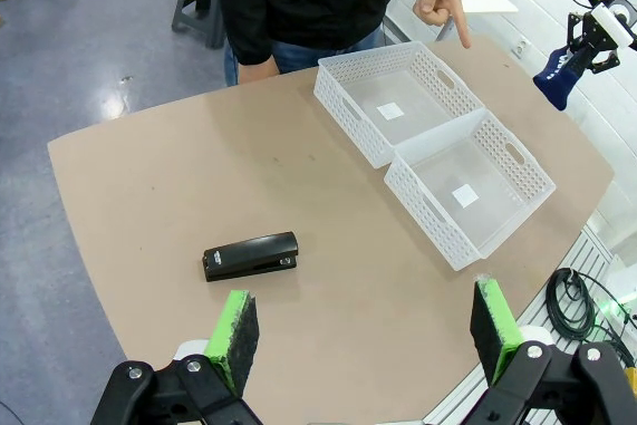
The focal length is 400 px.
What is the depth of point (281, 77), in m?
0.717
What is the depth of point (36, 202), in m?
1.195
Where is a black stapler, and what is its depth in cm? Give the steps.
Pixel: (272, 252)
Endpoints: (203, 267), (297, 248)
Span in the image = sqrt((297 - 203)^2 + (267 - 248)^2) = 96 px
True span: about 11.6 cm
Depth = focal length * true span / span in the image = 400 * 11.6 / 96 = 48.3 cm
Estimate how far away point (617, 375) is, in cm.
7.9
